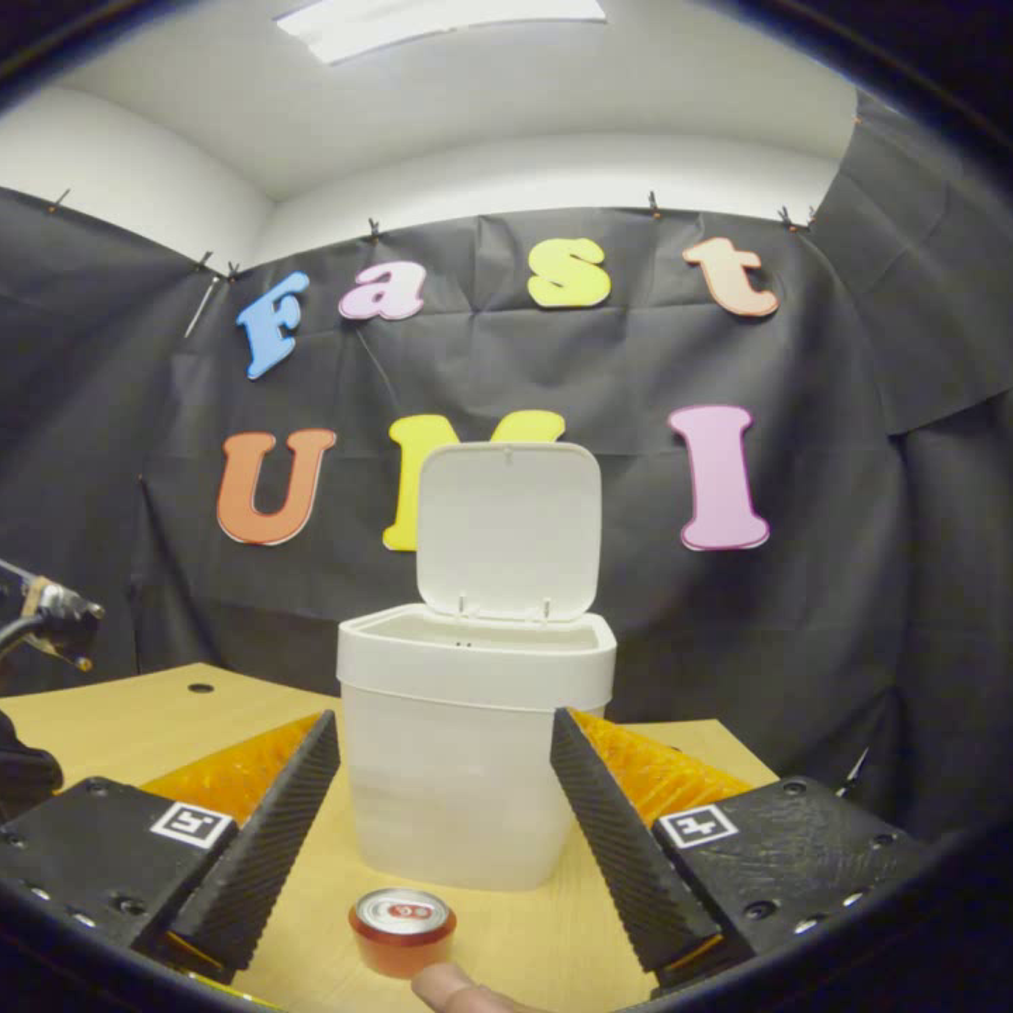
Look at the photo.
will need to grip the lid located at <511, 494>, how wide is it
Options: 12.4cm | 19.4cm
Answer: 19.4cm
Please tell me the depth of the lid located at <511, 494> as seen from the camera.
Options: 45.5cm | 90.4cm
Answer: 45.5cm
